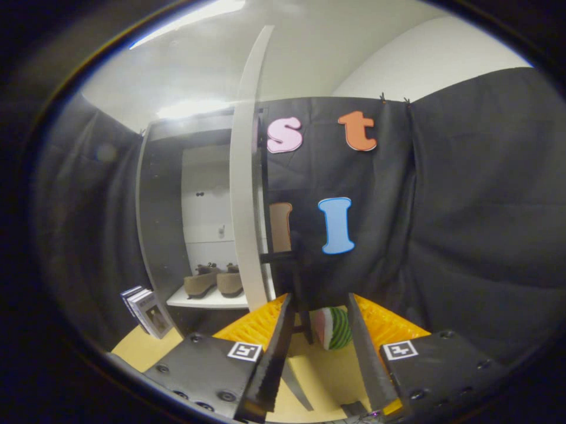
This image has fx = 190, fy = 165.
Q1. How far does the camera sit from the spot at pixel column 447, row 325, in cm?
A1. 45.3 cm

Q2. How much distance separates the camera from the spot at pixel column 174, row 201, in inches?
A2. 26.2 in

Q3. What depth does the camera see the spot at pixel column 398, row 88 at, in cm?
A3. 87.9 cm

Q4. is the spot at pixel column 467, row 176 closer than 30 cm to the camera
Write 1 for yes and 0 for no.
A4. 0

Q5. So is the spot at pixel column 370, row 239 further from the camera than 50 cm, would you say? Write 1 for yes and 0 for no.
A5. 1

